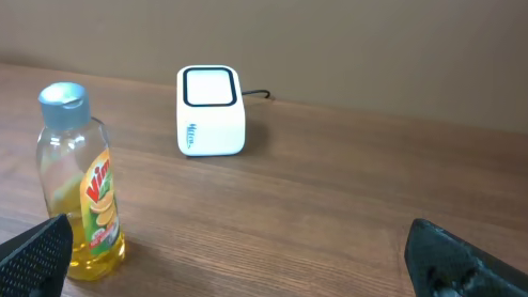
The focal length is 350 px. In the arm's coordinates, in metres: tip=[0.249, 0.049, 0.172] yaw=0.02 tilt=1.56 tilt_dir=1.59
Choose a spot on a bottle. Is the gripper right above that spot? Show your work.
Bottle: pixel (73, 151)
Going straight down, the gripper lands: below the picture
Gap right in the picture: about -0.114 m
Gap up in the picture: about 0.135 m
Picture right, in the arm's axes = (cos(yaw), sin(yaw)) = (cos(0.02), sin(0.02)) = (1.000, 0.020)
Picture up, in the arm's axes = (-sin(yaw), cos(yaw)) = (-0.020, 1.000)
Move = gap right * picture right + gap up * picture up = -0.114 * (1.000, 0.020) + 0.135 * (-0.020, 1.000) = (-0.117, 0.133) m
New position = tip + move = (0.249, 0.049) + (-0.117, 0.133) = (0.132, 0.182) m
Length of the move = sqrt((-0.117)^2 + 0.133^2) = 0.177 m
Lined up (within 0.02 m)? 0.177 >= 0.02, so no
